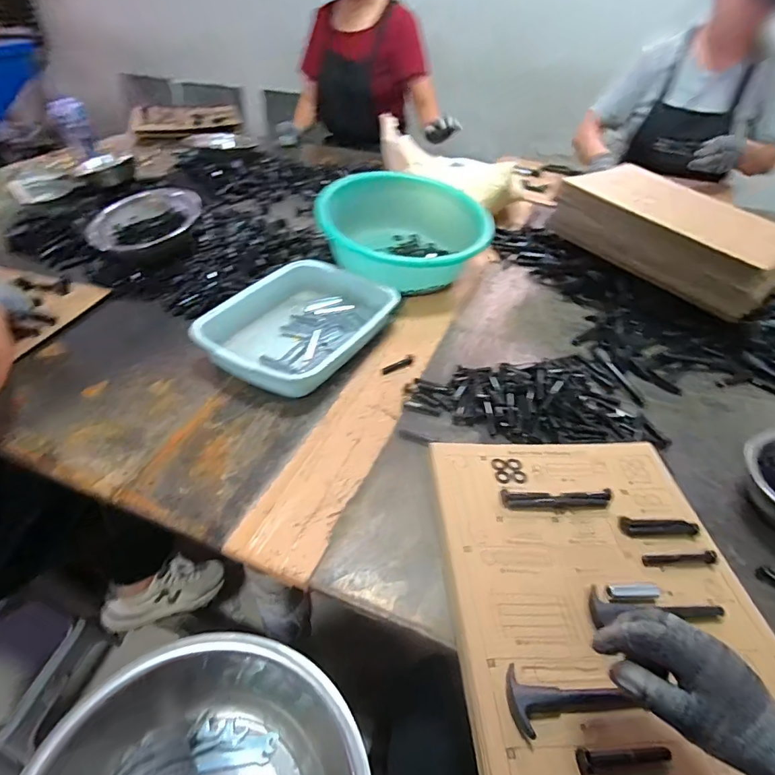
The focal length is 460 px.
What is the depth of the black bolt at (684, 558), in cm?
49.3
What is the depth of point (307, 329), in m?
0.762
